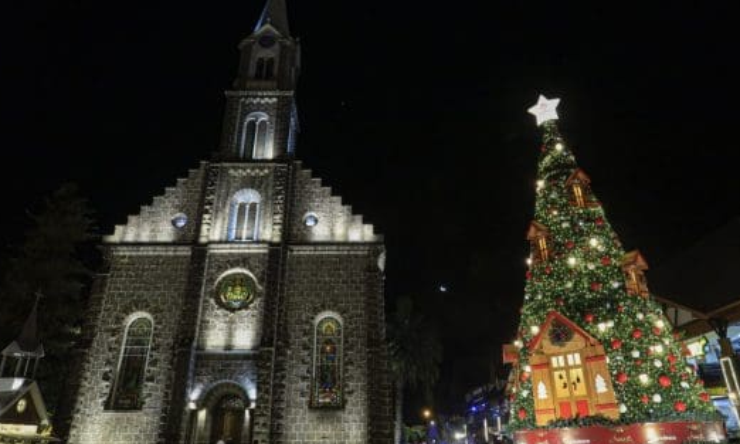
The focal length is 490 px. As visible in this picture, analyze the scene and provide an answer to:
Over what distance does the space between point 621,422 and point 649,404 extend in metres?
0.92

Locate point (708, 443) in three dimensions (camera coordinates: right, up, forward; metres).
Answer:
(9.12, -5.96, 13.10)

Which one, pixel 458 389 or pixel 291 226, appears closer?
pixel 291 226

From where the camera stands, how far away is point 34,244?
2854 cm

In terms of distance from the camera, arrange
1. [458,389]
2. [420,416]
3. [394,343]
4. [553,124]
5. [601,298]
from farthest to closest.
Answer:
[458,389] → [420,416] → [394,343] → [553,124] → [601,298]

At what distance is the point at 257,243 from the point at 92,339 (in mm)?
7757

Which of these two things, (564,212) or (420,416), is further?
(420,416)

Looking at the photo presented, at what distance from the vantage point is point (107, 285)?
71.6ft

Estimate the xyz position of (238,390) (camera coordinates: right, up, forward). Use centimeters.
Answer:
(-532, -684, 2000)

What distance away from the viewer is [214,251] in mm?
22393

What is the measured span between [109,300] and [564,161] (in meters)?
19.5

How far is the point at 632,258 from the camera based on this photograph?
15338 mm

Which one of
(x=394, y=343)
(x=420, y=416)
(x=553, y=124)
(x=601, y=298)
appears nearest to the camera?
(x=601, y=298)

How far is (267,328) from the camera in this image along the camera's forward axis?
20354 mm

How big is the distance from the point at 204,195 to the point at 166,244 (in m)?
2.86

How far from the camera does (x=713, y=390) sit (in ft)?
69.5

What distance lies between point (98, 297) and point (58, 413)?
15.5ft

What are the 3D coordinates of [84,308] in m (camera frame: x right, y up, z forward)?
(-16.63, -5.03, 28.83)

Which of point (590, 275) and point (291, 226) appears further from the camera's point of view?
point (291, 226)

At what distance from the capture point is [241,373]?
20165 millimetres

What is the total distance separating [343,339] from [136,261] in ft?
33.1

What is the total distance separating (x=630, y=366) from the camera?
44.7 feet

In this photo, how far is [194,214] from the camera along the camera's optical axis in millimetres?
23354
